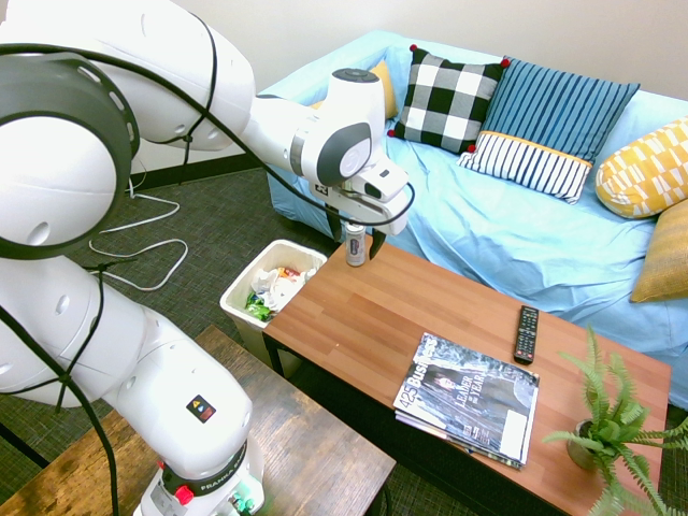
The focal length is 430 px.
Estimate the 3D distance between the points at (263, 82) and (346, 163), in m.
0.20
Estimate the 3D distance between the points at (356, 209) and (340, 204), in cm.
3.8
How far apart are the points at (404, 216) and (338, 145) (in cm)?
21.2
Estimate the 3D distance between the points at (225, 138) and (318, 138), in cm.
20.1
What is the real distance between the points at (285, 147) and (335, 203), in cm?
21.5
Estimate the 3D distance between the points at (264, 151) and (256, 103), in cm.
22.8
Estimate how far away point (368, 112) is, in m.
0.60
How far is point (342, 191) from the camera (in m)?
0.76
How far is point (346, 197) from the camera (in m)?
0.76
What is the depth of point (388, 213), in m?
0.71
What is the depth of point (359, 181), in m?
0.68
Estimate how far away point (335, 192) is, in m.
0.77
